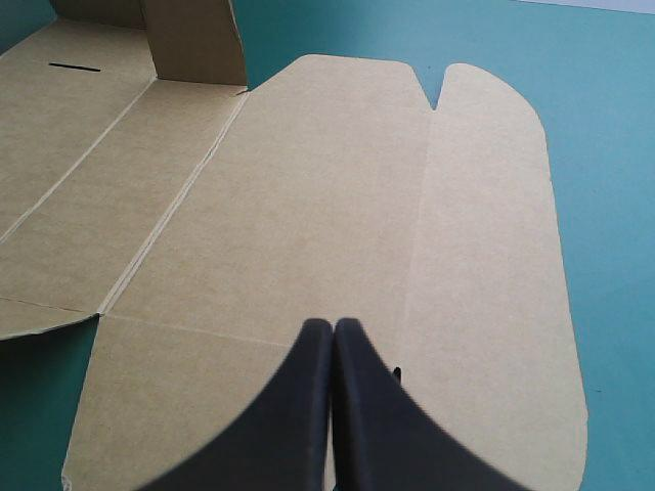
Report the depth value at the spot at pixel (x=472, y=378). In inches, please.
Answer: 11.3 in
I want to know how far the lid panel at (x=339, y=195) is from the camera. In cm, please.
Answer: 39.5 cm
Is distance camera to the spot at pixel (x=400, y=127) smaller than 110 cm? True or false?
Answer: true
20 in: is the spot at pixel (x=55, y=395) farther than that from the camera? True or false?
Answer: false
